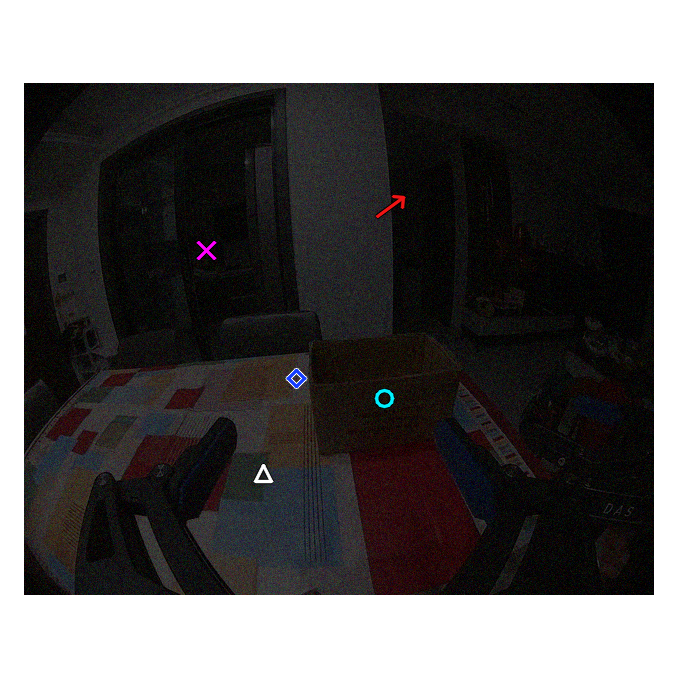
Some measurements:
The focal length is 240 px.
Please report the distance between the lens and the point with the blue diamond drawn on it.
0.63 m.
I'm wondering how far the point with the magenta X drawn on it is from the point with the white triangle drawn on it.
4.00 m.
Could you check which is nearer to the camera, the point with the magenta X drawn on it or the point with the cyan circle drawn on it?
The point with the cyan circle drawn on it.
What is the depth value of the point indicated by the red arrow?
3.16 m.
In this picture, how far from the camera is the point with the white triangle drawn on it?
0.36 m.
